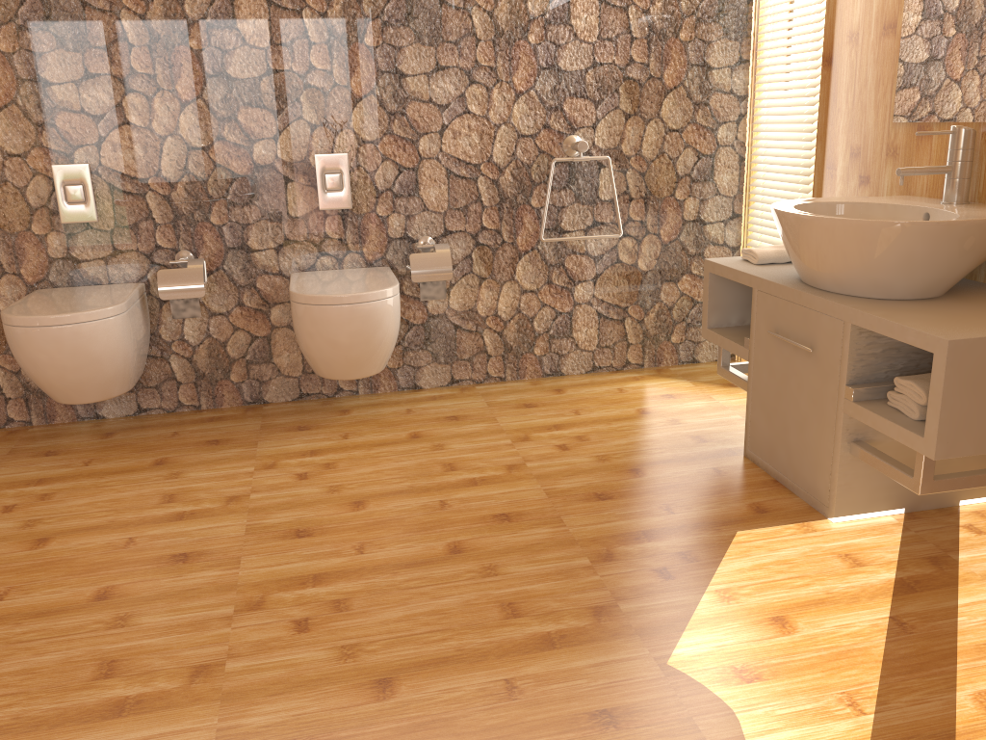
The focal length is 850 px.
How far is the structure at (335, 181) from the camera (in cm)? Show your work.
Opposite edges: (331, 153), (336, 209)
Actual size ≈ 20.4 cm
Size in pixels = √((336 − 331)² + (209 − 153)²) = 56 px
Distance = focal length × actual size / size in pixels = 850 × 20.4 / 56 = 309.6 cm
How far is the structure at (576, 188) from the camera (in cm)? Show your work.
Opposite edges: (576, 134), (576, 240)
Actual size ≈ 40.2 cm
Size in pixels = 240 − 134 = 106 px
Distance = focal length × actual size / size in pixels = 850 × 40.2 / 106 = 322.4 cm
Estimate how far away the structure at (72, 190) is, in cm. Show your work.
Opposite edges: (70, 164), (80, 222)
Actual size ≈ 20.4 cm
Size in pixels = √((80 − 70)² + (222 − 164)²) = 59 px
Distance = focal length × actual size / size in pixels = 850 × 20.4 / 59 = 293.9 cm
